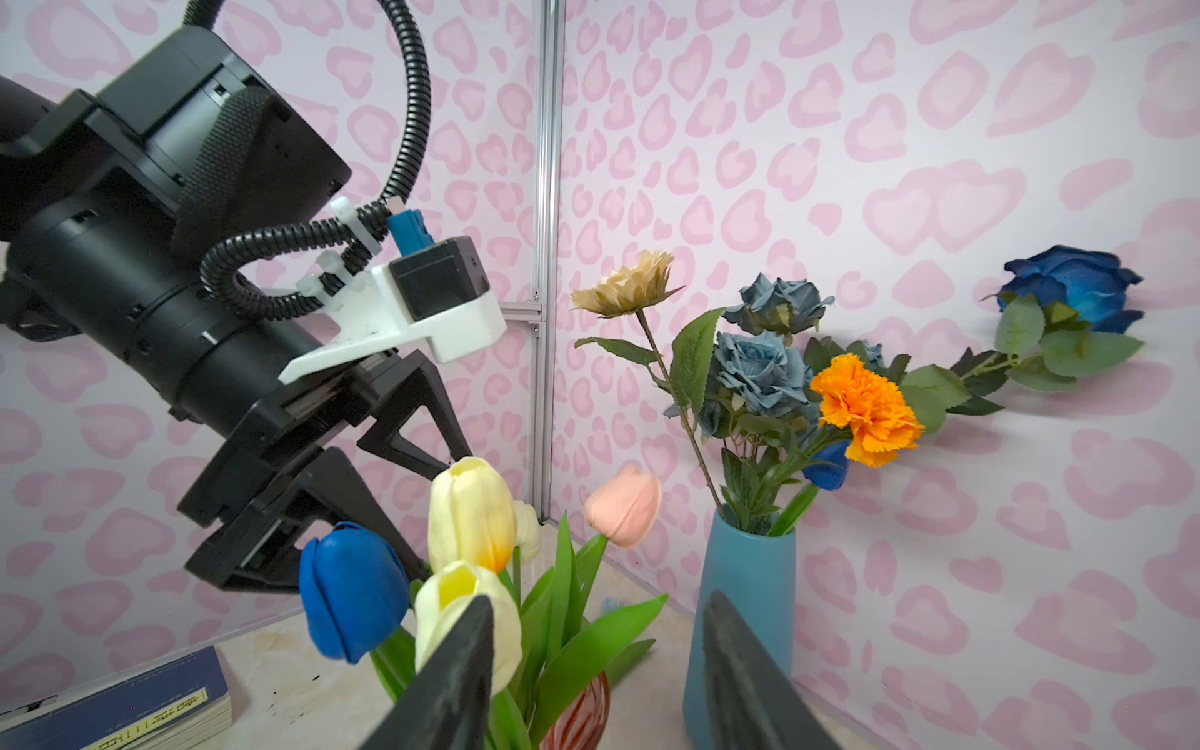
the pink tulip at (622, 506) width estimate = 3.3 cm
deeper of the blue book and the blue tulip at (352, 574) = the blue book
